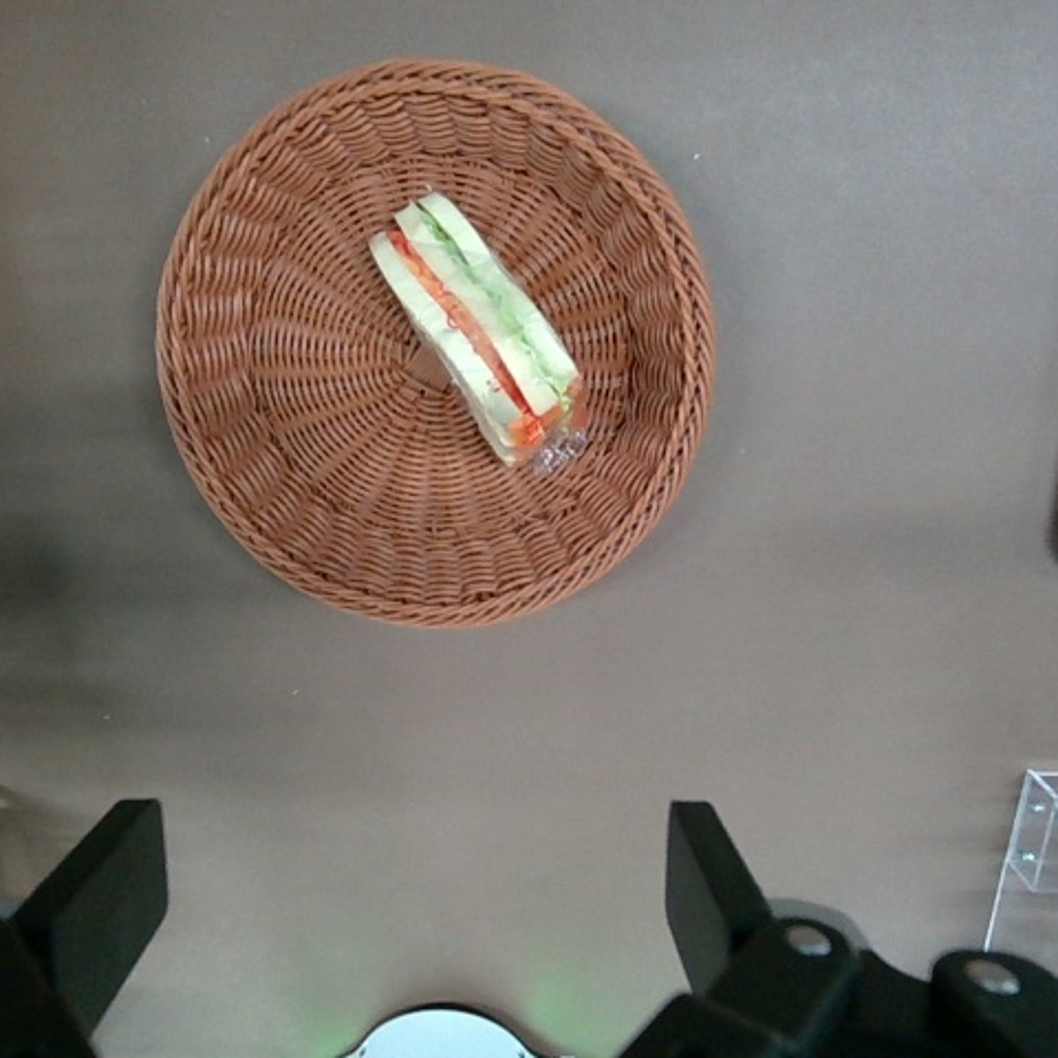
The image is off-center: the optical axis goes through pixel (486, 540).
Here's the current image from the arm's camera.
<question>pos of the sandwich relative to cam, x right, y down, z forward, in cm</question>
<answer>[-0.5, -9.9, 39.7]</answer>
